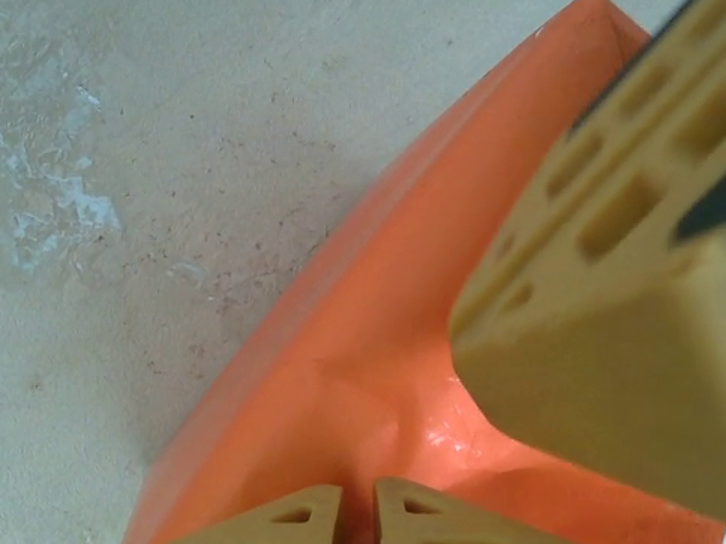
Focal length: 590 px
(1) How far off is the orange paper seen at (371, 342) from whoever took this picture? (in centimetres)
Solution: 10 cm
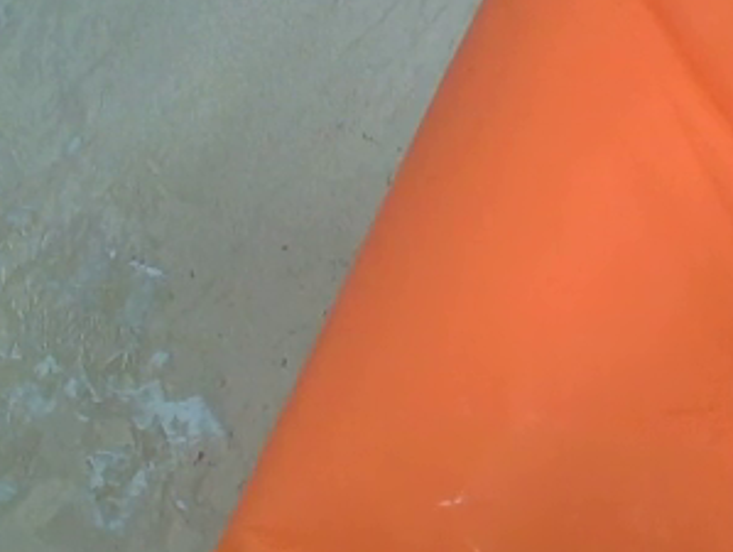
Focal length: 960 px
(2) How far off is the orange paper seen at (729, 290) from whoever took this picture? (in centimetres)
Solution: 9 cm
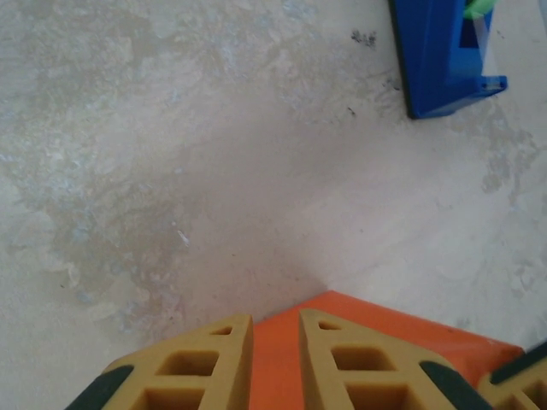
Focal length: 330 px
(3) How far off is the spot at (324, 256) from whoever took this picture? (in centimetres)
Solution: 28 cm
